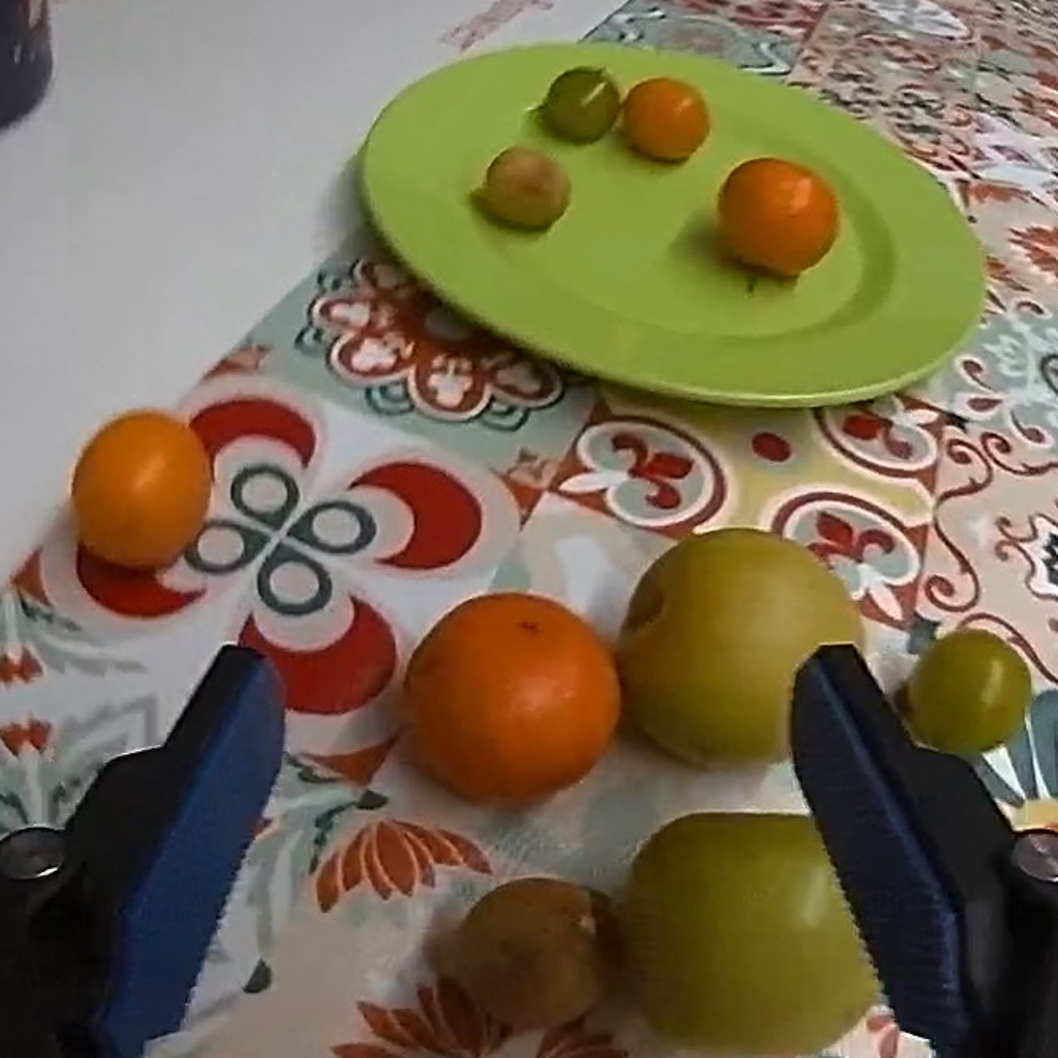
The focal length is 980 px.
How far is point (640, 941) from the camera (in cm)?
14.0
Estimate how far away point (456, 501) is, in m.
0.242
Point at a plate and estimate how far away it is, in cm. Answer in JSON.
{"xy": [633, 296], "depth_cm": 30.4}
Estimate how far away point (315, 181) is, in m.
0.340
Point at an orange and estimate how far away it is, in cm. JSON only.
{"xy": [509, 682], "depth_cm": 17.0}
